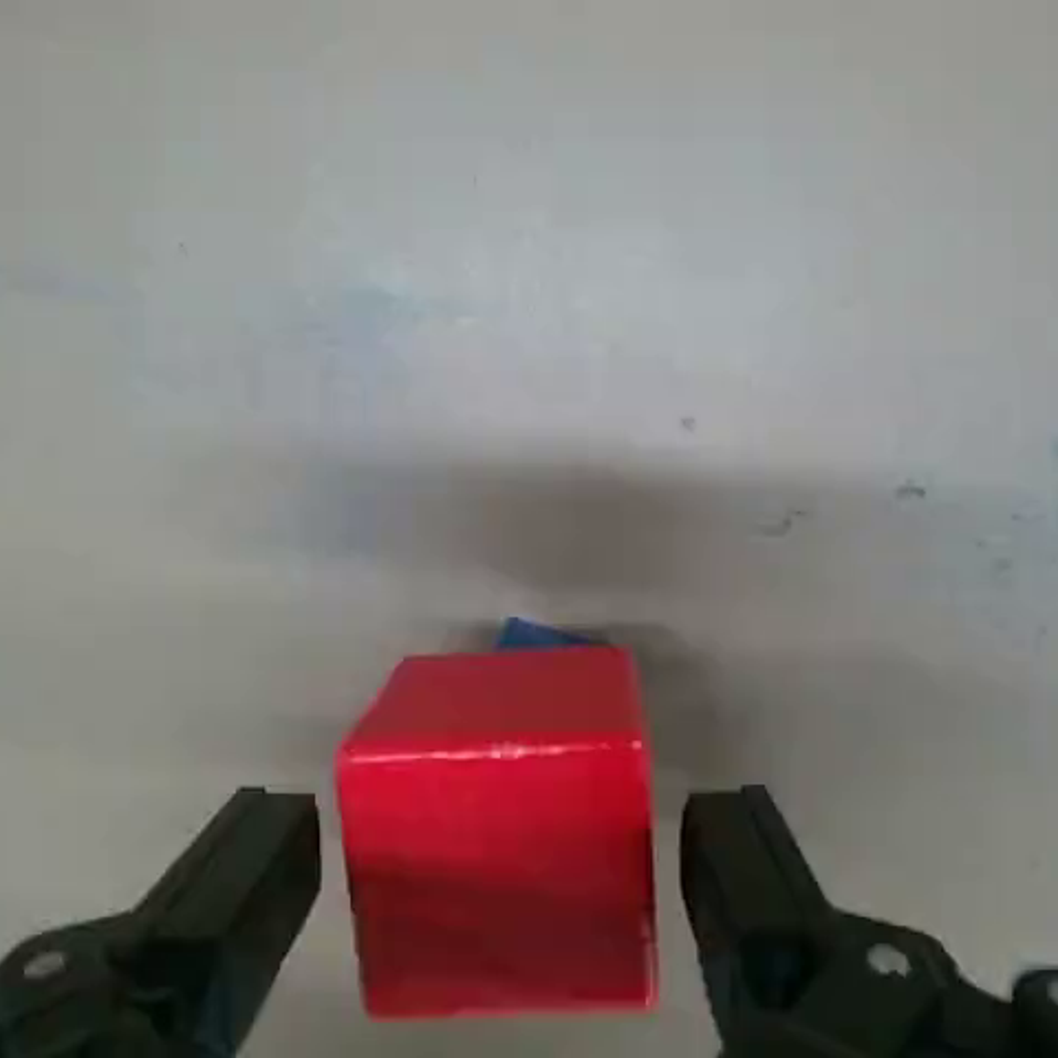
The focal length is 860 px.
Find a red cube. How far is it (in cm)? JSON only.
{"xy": [492, 770], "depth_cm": 12.8}
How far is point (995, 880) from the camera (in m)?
0.241
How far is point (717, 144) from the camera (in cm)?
21.5
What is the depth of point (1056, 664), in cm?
23.1
